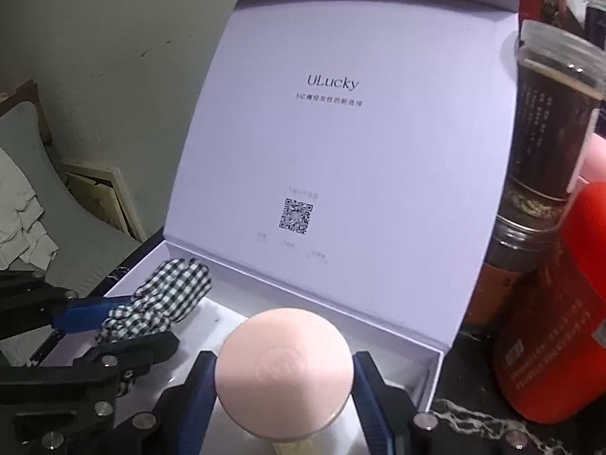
The real-world width of the pink round case is close to 4.8 cm.
Of the box near (339, 179) and the pink round case, the one sitting further away is the box.
